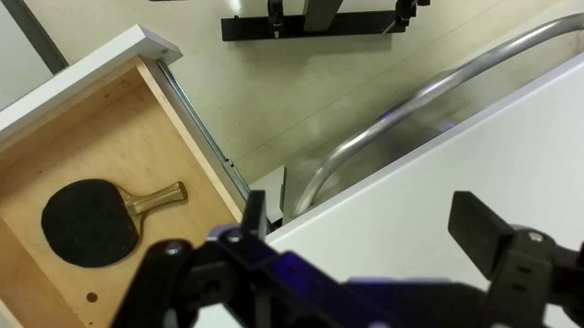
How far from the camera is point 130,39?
1.355ft

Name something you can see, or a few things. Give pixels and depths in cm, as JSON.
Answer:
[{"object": "white counter", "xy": [435, 169], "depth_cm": 42.9}, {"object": "paddle", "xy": [90, 224], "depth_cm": 57.7}, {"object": "curved steel handle", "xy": [388, 118], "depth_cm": 51.5}, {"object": "open drawer", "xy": [145, 150], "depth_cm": 56.9}]

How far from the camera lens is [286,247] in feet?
1.421

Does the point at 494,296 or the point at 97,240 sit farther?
the point at 97,240

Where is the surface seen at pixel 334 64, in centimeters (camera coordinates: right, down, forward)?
(15.5, -36.2, 124.7)

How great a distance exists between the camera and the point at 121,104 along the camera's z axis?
554 mm

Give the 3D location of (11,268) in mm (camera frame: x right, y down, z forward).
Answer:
(-446, 167, 546)

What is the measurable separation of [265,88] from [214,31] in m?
0.264

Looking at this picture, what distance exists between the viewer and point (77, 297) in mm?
606

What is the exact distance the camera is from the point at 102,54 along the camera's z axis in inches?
16.32

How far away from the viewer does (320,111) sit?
1.277 meters

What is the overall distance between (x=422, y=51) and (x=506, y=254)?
4.259 feet

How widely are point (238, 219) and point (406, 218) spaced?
0.748ft

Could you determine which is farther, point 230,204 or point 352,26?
point 352,26

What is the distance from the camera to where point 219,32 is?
1.209 metres

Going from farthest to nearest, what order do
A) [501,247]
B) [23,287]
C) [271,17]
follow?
[271,17]
[23,287]
[501,247]

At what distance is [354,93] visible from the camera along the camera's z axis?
1269 mm

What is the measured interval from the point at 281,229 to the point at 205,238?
8.38 inches
